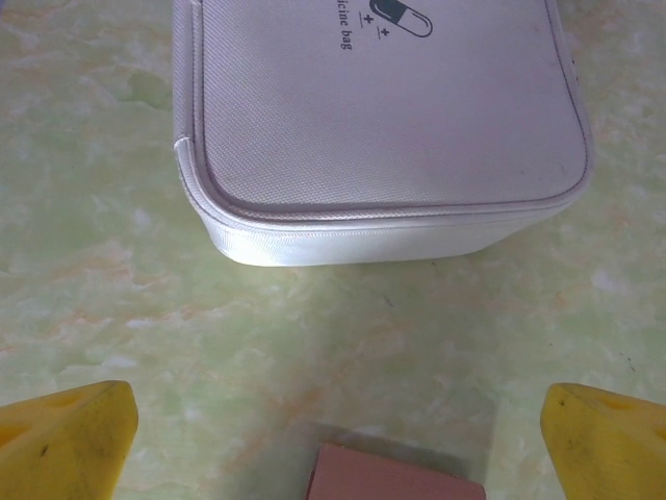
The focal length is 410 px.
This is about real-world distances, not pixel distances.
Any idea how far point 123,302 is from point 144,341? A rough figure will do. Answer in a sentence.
My estimate is 0.03 metres.
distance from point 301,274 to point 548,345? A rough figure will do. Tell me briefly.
Straight line: 0.19 metres.
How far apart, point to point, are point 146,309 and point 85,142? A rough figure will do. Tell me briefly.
Straight line: 0.13 metres.
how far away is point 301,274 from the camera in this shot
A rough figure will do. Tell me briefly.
Maybe 0.28 metres.
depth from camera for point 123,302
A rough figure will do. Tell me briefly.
About 0.26 metres.
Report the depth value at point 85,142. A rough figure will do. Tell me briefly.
Estimated at 0.28 metres.
